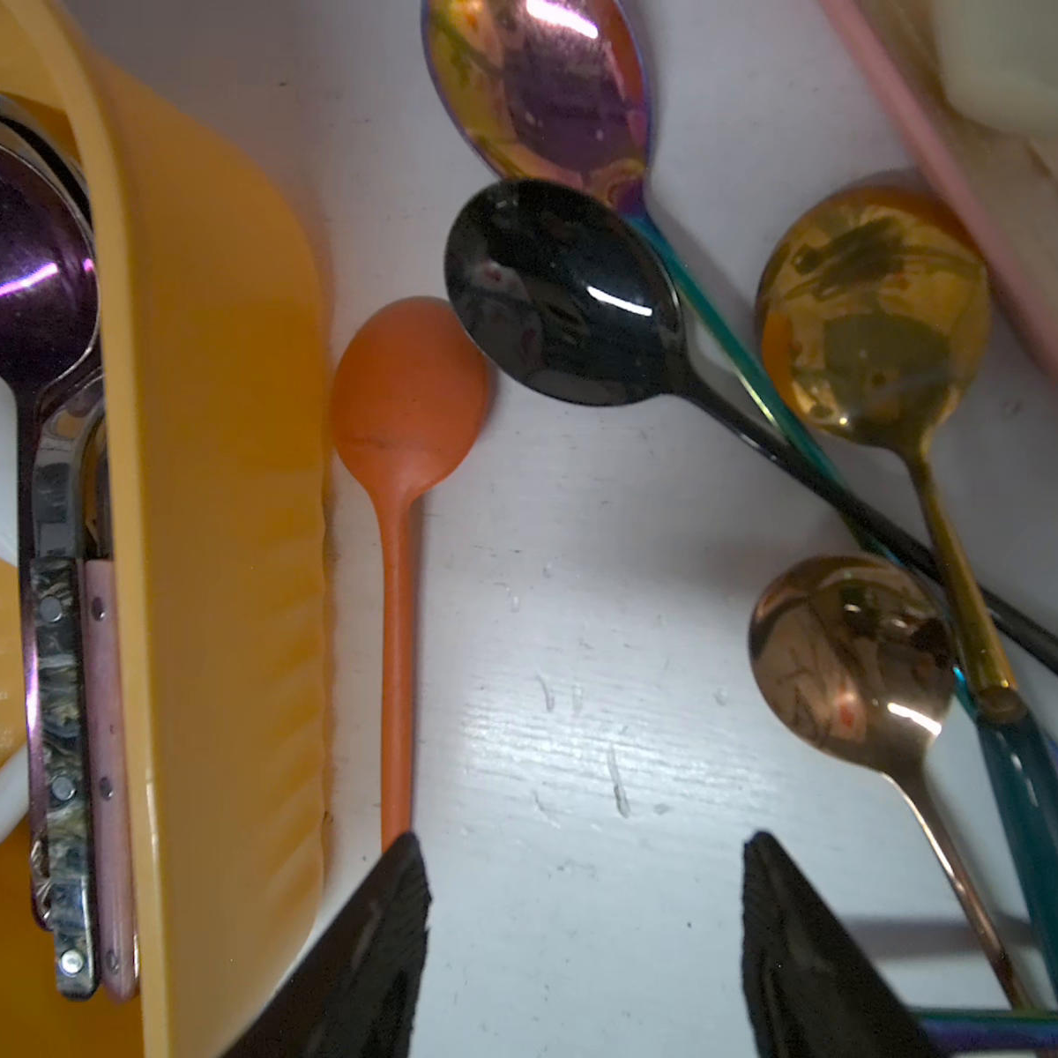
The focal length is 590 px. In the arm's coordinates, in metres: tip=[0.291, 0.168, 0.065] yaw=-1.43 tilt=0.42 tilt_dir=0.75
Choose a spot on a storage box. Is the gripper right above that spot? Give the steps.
Storage box: pixel (223, 413)
Spot straight below the gripper: (630, 715)
Gap right in the image ~ -0.071 m
Gap up in the image ~ 0.067 m
Image right, in the arm's axes = (cos(yaw), sin(yaw)) = (cos(-1.43), sin(-1.43)) = (0.140, -0.990)
Image up, in the arm's axes = (-sin(yaw), cos(yaw)) = (0.990, 0.140)
Move = gap right * image right + gap up * image up = -0.071 * (0.140, -0.990) + 0.067 * (0.990, 0.140) = (0.056, 0.080) m
New position = tip + move = (0.291, 0.168) + (0.056, 0.080) = (0.347, 0.248) m
Length of the move = sqrt(0.056**2 + 0.080**2) = 0.098 m
Lined up (within 0.02 m)? 0.098 >= 0.02, so no
